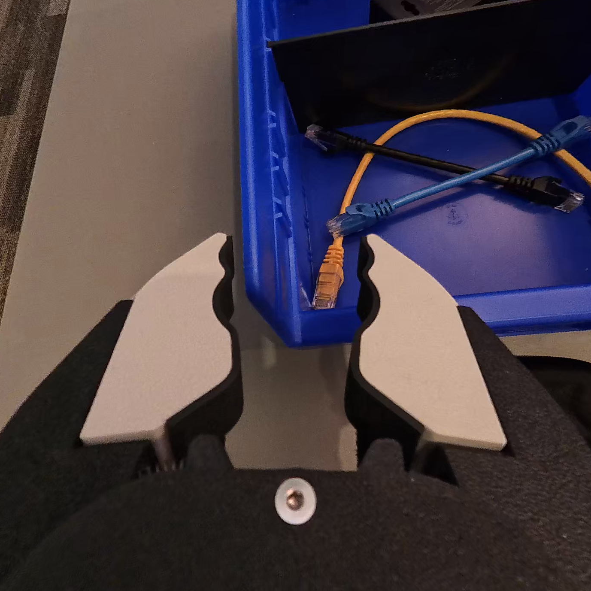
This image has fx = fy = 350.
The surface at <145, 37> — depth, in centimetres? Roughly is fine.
It's 28 centimetres away.

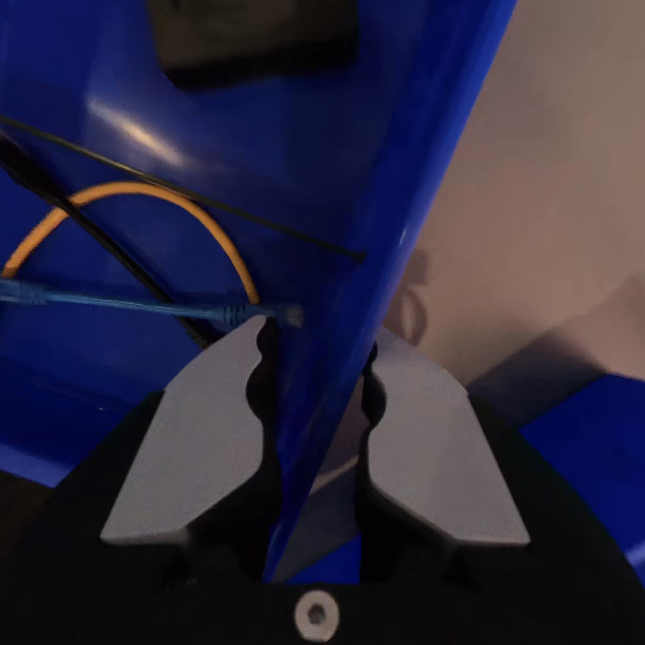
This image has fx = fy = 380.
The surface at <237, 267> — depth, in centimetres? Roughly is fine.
It's 19 centimetres away.

